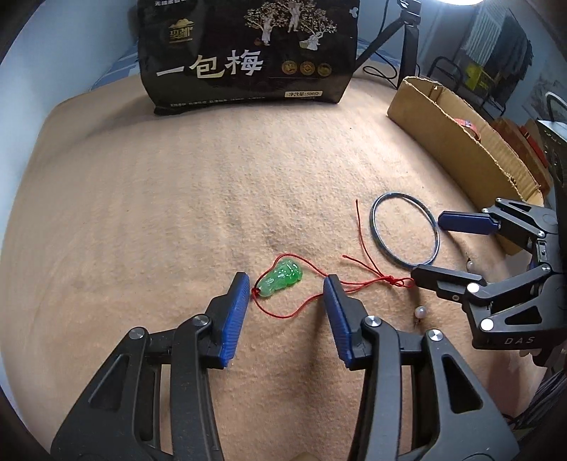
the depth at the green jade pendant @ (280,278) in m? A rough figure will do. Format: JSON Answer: {"value_m": 0.13}
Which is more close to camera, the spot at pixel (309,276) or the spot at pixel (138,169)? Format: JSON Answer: {"value": "spot at pixel (309,276)"}
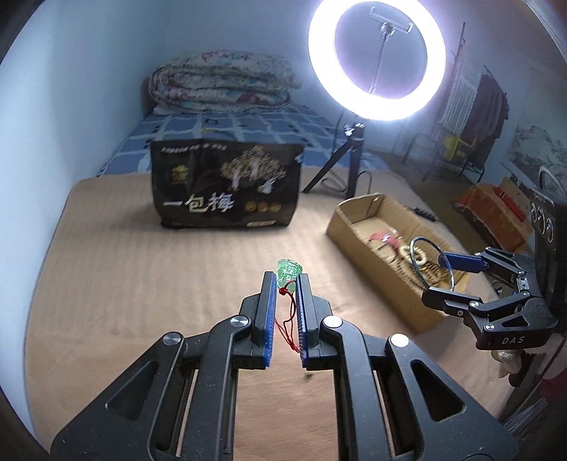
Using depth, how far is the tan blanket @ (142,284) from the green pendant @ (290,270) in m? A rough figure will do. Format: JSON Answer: {"value_m": 0.23}
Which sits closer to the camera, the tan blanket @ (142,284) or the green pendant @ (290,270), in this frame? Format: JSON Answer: {"value": "green pendant"}
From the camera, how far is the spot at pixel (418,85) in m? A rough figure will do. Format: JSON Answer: {"value_m": 0.28}
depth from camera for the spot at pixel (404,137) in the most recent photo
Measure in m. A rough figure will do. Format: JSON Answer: {"value_m": 1.91}
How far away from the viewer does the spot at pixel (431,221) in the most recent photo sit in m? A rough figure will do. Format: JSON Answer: {"value_m": 0.51}
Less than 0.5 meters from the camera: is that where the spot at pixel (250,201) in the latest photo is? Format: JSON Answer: {"value": true}
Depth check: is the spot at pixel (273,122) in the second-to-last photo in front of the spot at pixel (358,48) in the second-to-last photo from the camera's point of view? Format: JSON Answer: {"value": true}
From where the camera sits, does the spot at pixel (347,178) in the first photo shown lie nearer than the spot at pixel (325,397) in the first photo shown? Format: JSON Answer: {"value": false}
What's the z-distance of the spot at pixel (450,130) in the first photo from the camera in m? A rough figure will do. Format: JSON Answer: {"value_m": 0.17}
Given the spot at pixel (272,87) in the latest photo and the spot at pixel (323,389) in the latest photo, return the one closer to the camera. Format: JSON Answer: {"value": "spot at pixel (323,389) in the latest photo"}
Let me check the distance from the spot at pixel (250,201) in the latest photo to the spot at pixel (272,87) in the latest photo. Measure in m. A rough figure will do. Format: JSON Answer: {"value_m": 0.83}
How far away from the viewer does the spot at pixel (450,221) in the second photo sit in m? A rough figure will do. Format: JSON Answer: {"value_m": 1.23}
